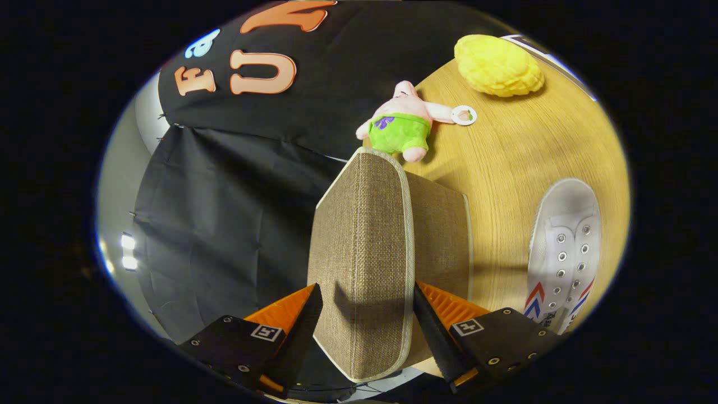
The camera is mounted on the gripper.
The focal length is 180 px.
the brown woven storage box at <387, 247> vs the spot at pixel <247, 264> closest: brown woven storage box at <387, 247>
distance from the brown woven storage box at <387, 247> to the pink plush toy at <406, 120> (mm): 293
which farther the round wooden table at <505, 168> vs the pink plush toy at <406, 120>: pink plush toy
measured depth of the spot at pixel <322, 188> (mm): 1042
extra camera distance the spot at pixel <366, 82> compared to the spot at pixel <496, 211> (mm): 370
